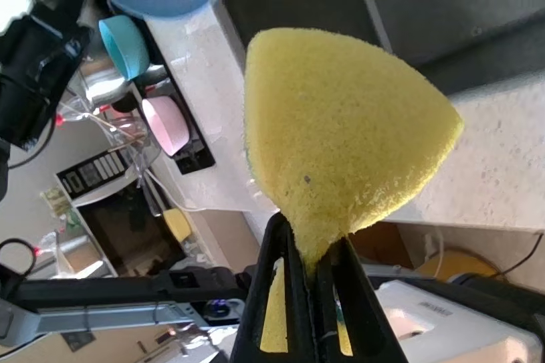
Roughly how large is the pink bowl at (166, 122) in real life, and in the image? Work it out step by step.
True size ≈ 11.3 cm
Edges: (154, 97), (179, 149)
Size in pixels = sqrt((179 - 154)^2 + (149 - 97)^2) = 58 px
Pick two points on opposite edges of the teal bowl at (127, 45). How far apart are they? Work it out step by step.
True size ≈ 7.5 cm
Edges: (108, 53), (143, 40)
Size in pixels = sqrt((143 - 108)^2 + (53 - 40)^2) = 37 px
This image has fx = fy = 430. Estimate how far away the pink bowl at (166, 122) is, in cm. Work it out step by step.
Distance from the camera = focal length * true size / size in pixels = 430 * 11.3 / 58 = 83.8 cm
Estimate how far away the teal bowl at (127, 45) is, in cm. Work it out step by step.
Distance from the camera = focal length * true size / size in pixels = 430 * 7.5 / 37 = 87.2 cm
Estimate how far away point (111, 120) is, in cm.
121.3
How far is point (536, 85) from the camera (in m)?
0.254
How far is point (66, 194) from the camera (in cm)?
137.8
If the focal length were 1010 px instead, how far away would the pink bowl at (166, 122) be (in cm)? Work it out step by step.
Distance from the camera = focal length * true size / size in pixels = 1010 * 11.3 / 58 = 196.8 cm
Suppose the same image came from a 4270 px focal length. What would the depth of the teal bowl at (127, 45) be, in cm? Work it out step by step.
Distance from the camera = focal length * true size / size in pixels = 4270 * 7.5 / 37 = 865.5 cm
